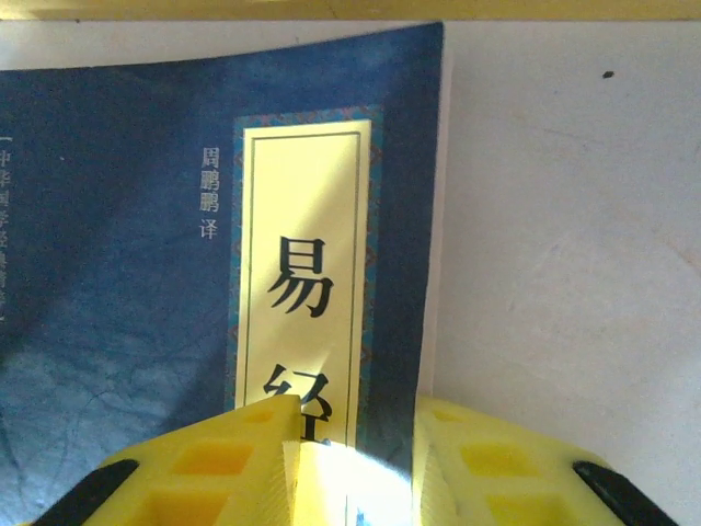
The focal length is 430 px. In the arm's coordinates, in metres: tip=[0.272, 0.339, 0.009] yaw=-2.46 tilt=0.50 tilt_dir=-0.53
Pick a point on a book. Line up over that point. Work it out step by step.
Book: at (220, 224)
Going straight down, the gripper lands at: (354, 417)
Gap right in the image ≈ -0.029 m
Gap up in the image ≈ 0.043 m
Image right, in the arm's axes = (cos(yaw), sin(yaw)) = (cos(-2.46), sin(-2.46)) = (-0.777, -0.630)
Image up, in the arm's axes = (-sin(yaw), cos(yaw)) = (0.630, -0.777)
Move = gap right × image right + gap up × image up = -0.029 × (-0.777, -0.630) + 0.043 × (0.630, -0.777) = (0.050, -0.015) m
New position = tip + move = (0.272, 0.339) + (0.050, -0.015) = (0.322, 0.324) m
Length of the move = √(0.050² + (-0.015)²) = 0.052 m
Already lined up (within 0.02 m)? 0.052 ≥ 0.02, so no
